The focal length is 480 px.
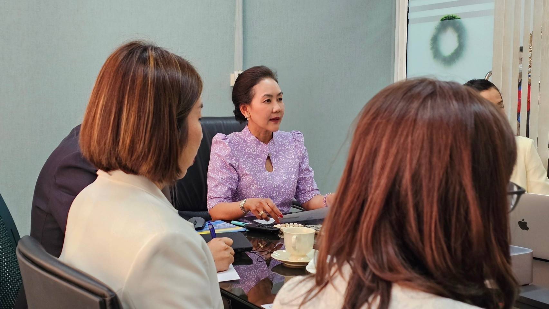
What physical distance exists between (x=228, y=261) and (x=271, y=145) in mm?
1274

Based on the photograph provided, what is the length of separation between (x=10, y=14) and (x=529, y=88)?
3265 millimetres

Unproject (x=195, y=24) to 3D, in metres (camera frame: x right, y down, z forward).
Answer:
(-0.56, -0.91, 3.40)

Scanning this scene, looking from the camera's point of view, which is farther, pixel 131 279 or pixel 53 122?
pixel 53 122

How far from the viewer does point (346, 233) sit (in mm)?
631

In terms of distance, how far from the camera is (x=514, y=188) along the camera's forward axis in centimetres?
65

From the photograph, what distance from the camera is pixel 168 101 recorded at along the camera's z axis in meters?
0.95

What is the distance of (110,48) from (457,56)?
2.71 m

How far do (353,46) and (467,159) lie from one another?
388 centimetres

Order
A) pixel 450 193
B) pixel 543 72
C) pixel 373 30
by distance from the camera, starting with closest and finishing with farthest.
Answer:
pixel 450 193 → pixel 543 72 → pixel 373 30

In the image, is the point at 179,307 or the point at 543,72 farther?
the point at 543,72

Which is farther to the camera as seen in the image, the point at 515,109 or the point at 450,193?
the point at 515,109

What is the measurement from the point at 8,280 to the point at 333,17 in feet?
11.4

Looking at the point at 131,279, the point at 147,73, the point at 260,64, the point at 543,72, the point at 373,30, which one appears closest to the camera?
the point at 131,279

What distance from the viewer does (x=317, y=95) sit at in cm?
412

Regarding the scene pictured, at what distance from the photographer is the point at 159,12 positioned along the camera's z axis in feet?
10.6

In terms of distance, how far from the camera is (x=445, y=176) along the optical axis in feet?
1.90

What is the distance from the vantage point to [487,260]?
0.61 m

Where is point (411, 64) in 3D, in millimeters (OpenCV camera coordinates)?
(1255, -822, 4434)

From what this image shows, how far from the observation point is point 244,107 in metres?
2.56

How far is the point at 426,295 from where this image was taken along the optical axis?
0.58 meters

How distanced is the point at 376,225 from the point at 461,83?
238 millimetres

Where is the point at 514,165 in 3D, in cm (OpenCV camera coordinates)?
(32, 2, 64)
